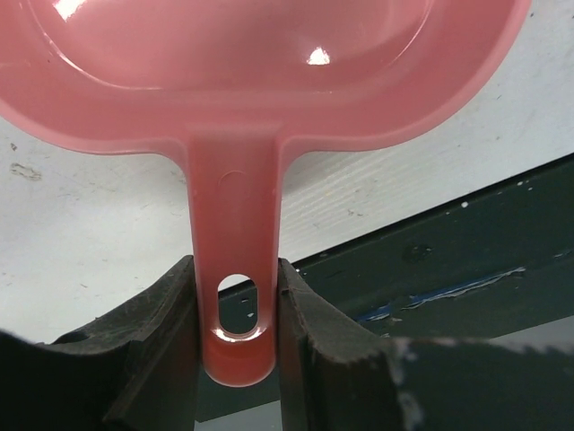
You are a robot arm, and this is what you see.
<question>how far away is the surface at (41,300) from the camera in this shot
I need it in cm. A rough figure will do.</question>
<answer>20</answer>
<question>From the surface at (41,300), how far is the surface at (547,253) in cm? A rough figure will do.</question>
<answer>28</answer>
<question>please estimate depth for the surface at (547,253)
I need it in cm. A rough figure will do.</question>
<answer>22</answer>
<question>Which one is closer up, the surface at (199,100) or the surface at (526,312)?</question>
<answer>surface at (199,100)</answer>
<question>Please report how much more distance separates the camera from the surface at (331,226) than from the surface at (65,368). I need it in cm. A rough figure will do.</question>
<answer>15</answer>
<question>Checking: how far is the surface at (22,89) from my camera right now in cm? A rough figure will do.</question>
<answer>10</answer>
